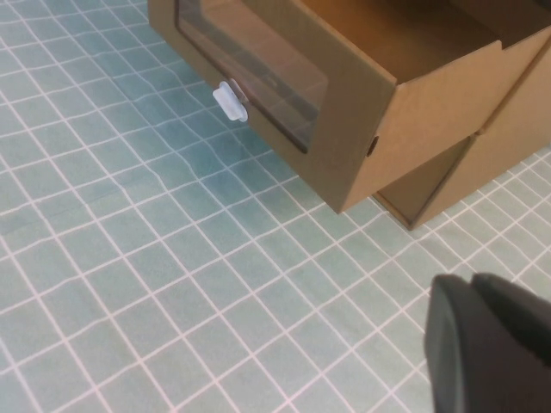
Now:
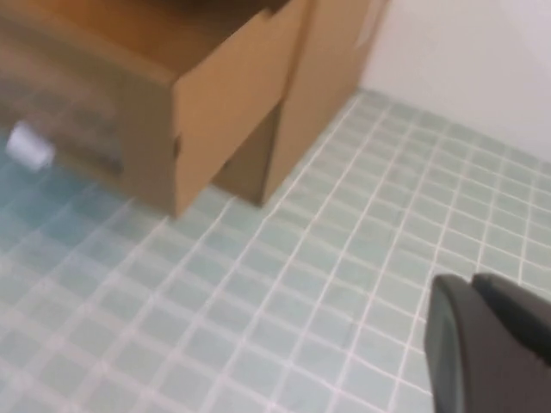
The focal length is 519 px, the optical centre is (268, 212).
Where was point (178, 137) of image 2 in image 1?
[377, 137]
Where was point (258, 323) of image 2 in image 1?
[371, 343]
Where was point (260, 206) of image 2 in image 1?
[410, 229]
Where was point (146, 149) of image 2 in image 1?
[340, 139]
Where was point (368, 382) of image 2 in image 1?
out of view
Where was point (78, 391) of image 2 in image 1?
[191, 335]
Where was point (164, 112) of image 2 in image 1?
[375, 109]
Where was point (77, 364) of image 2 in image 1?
[197, 311]
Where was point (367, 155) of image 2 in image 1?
[539, 217]
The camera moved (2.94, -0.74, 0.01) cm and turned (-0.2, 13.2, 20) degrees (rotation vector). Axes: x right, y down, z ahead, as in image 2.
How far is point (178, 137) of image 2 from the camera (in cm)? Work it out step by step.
In image 1: (377, 137)
Lens distortion: small
Without the rotation = (377, 137) rotated by (0.2, -13.2, -20) degrees = (226, 125)
Shift in x = 226 - 178 = 48 px
Pixels from centre = 226 - 268 = -42 px
Depth = (focal length * move right - pixels from centre * move ahead) / shift = (519 * 2.94 - (-42) * 0.01) / 48 = (1525.86 - (-0.42)) / 48 = 1526.28 / 48 = 31.8 cm
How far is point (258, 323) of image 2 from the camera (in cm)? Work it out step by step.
In image 1: (371, 343)
Lens distortion: small
Without the rotation = (371, 343) rotated by (0.2, -13.2, -20) degrees = (289, 316)
Shift in x = 289 - 258 = 31 px
Pixels from centre = 289 - 268 = 21 px
Depth = (focal length * move right - pixels from centre * move ahead) / shift = (519 * 2.94 - 21 * 0.01) / 31 = (1525.86 - 0.21) / 31 = 1525.65 / 31 = 49.2 cm
